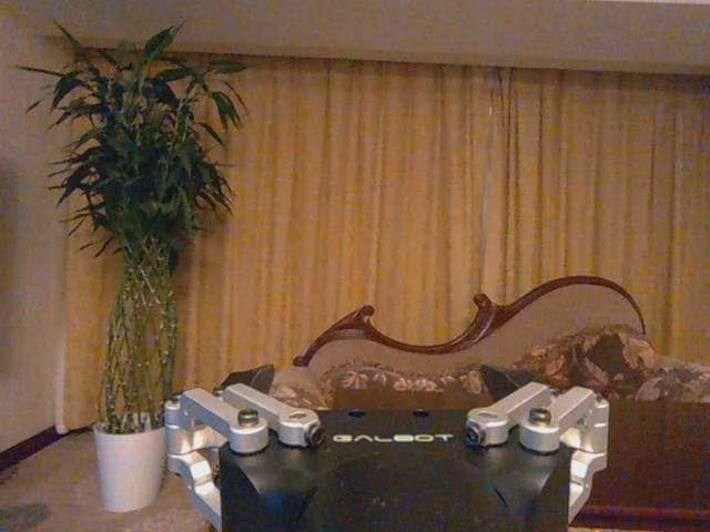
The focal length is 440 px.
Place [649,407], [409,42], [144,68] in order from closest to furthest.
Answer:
[649,407]
[144,68]
[409,42]

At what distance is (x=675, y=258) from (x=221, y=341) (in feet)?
9.21

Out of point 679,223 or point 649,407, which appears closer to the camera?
point 649,407

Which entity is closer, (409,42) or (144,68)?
(144,68)

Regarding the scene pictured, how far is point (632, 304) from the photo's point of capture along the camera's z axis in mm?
2127

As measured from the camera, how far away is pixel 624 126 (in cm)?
267.0

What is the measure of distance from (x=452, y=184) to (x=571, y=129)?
32.67 inches

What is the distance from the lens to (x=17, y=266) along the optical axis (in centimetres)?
224.1

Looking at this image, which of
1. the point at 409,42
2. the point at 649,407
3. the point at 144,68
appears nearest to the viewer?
the point at 649,407

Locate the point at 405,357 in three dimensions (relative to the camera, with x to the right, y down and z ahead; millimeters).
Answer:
(229, 412, 2071)

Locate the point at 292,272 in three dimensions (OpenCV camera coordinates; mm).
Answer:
(-390, 8, 2630)

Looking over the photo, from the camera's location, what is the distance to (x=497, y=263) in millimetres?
2626

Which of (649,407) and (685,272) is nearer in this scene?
(649,407)

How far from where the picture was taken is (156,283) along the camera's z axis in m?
1.99

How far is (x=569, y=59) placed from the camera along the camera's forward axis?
8.016 feet

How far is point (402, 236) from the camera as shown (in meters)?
2.63

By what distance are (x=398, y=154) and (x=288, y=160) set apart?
0.66 metres

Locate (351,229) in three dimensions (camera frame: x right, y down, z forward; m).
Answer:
(-0.036, -0.245, 2.627)

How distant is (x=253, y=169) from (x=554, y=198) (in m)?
1.84

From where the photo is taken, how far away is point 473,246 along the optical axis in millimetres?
2624

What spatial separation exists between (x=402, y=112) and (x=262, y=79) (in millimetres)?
868

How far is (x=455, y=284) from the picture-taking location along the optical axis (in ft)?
8.58

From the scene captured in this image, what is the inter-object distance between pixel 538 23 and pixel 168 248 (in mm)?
2048
